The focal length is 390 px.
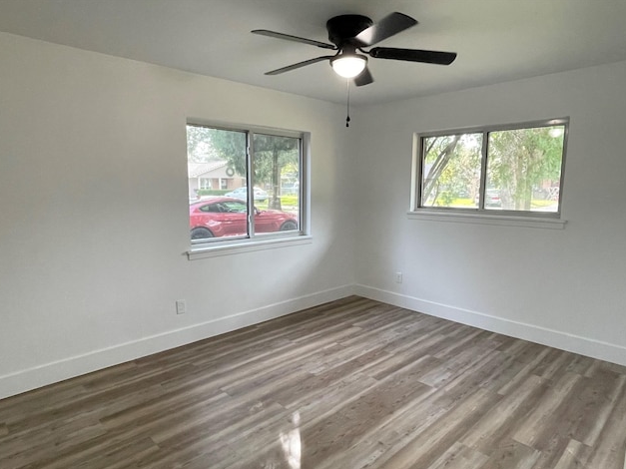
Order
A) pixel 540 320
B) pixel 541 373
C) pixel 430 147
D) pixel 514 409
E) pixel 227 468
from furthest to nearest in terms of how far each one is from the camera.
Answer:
1. pixel 430 147
2. pixel 540 320
3. pixel 541 373
4. pixel 514 409
5. pixel 227 468

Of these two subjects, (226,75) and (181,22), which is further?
(226,75)

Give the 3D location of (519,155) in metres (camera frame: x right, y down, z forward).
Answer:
(1.96, -0.75, 3.65)

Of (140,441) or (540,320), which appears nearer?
(140,441)

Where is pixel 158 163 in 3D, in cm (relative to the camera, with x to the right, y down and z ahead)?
(-129, -59, 321)

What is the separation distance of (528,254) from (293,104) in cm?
277

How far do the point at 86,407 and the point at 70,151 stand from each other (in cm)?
177

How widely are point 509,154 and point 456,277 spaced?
52.8 inches

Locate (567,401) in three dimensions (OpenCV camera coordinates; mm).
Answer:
(1729, 1136, 2614)

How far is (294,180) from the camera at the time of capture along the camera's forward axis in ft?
14.5

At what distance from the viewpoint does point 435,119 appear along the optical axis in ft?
13.3

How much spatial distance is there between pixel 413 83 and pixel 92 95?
8.81 ft

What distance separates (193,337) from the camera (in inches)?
140

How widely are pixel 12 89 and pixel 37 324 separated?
160 cm

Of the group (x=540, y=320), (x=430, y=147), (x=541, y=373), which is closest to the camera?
(x=541, y=373)

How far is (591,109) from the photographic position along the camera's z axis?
3.11 m

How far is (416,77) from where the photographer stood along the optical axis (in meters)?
3.36

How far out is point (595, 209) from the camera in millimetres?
3156

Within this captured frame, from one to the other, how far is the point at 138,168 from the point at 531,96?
343 centimetres

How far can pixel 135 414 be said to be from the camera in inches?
96.7

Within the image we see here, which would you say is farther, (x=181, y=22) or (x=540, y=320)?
(x=540, y=320)

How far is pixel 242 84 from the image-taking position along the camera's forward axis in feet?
12.0

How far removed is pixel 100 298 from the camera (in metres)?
2.99
